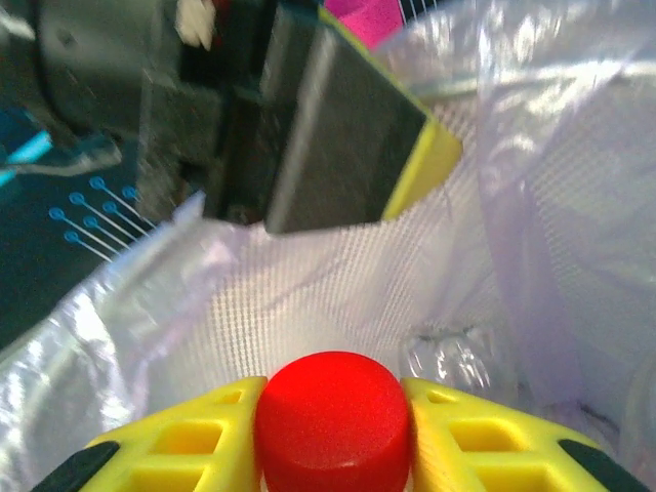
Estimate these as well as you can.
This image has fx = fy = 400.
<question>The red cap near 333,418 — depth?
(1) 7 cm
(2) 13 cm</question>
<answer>1</answer>
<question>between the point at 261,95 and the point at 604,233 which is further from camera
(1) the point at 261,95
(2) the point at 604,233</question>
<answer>2</answer>
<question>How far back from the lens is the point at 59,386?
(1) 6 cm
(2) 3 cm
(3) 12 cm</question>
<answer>3</answer>
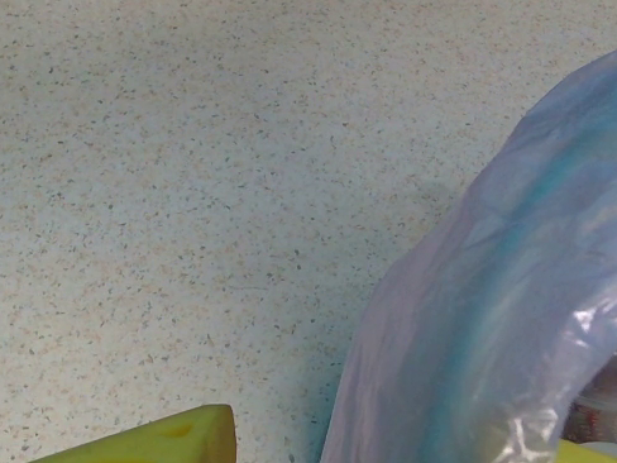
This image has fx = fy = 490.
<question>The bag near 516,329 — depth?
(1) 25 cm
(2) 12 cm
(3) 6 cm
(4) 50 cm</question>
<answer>3</answer>
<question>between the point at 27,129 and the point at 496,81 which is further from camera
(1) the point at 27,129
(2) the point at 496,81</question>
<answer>2</answer>
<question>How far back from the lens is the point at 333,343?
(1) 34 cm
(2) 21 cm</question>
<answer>1</answer>
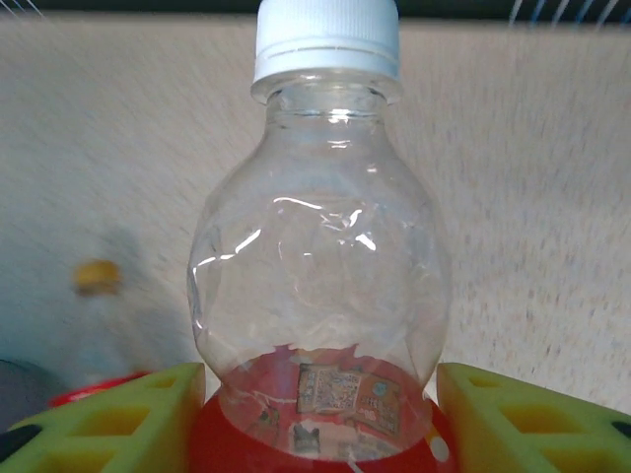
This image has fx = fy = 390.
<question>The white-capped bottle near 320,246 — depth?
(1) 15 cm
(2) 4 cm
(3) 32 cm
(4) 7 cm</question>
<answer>4</answer>
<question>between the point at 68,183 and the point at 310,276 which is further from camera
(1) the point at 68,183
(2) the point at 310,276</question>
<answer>1</answer>
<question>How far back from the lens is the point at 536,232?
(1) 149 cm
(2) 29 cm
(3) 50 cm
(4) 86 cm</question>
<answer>2</answer>
